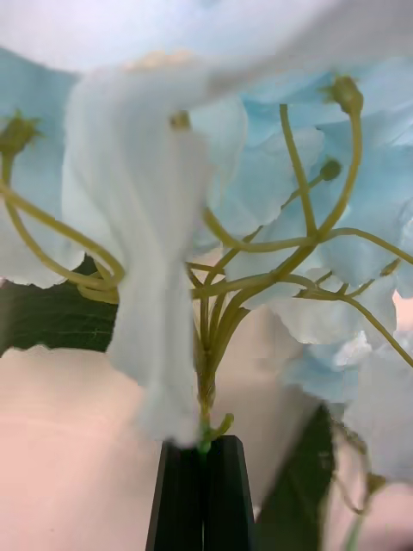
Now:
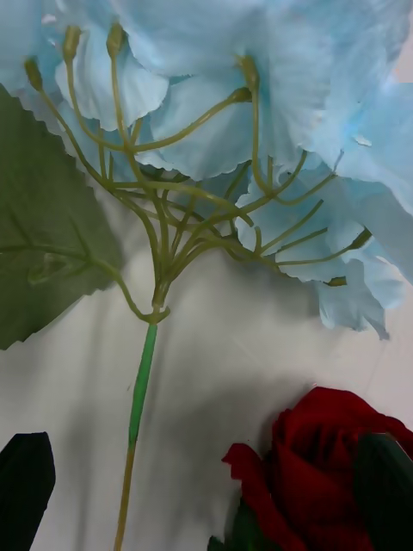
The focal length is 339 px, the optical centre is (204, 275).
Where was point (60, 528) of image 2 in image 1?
out of view
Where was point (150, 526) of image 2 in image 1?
out of view
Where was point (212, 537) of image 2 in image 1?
out of view
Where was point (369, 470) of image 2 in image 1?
out of view
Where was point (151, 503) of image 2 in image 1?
out of view
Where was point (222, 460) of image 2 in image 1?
out of view
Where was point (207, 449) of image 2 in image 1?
out of view
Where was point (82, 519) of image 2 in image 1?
out of view
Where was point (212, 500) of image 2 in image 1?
out of view
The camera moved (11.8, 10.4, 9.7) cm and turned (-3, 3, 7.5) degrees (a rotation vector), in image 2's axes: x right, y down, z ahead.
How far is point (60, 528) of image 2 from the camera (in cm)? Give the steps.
Same point in image 1: out of view, so can't triangulate
Depth ≈ 13.8 cm
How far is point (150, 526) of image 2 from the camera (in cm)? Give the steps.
Same point in image 1: out of view, so can't triangulate
Depth ≈ 15.0 cm
